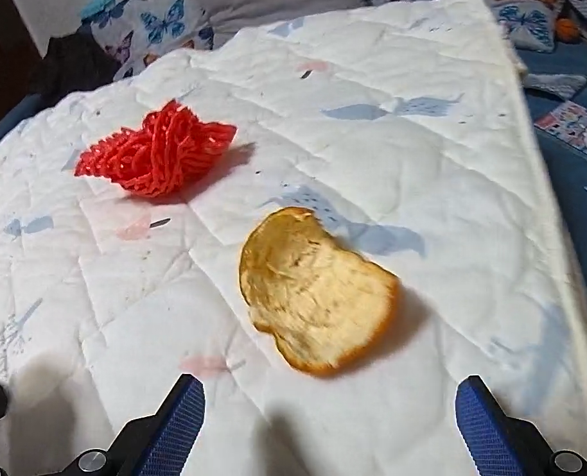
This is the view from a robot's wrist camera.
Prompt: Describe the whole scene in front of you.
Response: I see a white quilted surface with faint blue and pink patterns. A piece of peel with a pale inside and an orange-brown edge rests near the middle, and a crumpled red net lies behind it to the left. Two dark gripper tips show at the bottom, and patterned blue fabric is visible in the background.

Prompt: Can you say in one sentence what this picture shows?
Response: A piece of dried-looking peel and a bunched-up red net lie on a white quilted fabric, with the dark tips of a gripper at the bottom edge.

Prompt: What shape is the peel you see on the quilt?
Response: Curved and cupped, with uneven edges

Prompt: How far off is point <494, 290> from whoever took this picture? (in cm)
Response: 14.2 cm

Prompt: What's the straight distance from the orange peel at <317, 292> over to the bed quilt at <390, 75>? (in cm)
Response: 20.8 cm

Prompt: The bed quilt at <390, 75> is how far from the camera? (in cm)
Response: 28.3 cm

